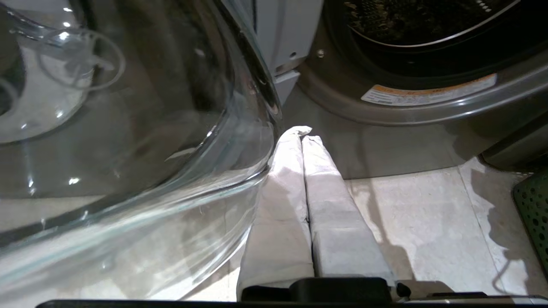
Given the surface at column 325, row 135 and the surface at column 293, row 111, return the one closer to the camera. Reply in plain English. The surface at column 293, row 111.
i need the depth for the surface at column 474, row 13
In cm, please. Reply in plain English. Close to 50.8cm.
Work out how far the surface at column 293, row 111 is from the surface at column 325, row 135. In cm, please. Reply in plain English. It comes to 11.3cm.
